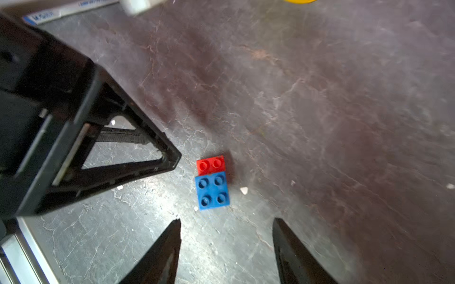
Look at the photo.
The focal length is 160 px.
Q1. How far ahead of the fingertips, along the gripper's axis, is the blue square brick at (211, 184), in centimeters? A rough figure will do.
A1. 6 cm

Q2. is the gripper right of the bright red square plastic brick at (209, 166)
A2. yes

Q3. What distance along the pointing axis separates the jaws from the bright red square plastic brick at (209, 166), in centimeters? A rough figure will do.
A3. 9 cm

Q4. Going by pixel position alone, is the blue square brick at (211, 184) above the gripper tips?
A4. yes

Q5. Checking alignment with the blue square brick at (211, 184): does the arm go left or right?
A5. left

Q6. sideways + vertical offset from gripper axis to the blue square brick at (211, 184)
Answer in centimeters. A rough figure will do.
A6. 1 cm to the left / 2 cm down

